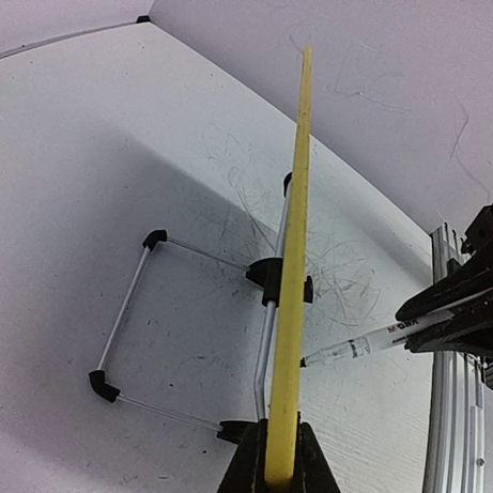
Explaining to a person looking back at the camera: is the yellow strip at pixel x=289, y=332 on their right or left relative to the marker at pixel x=396, y=334?
Answer:
right
Going straight to the yellow strip at pixel x=289, y=332 from the marker at pixel x=396, y=334, does the wrist move toward the image's left or right side?
Answer:
left
If a sonar at the camera pinged, whose echo would come back last, the marker at pixel x=396, y=334 or the yellow strip at pixel x=289, y=332?
Answer:
the marker
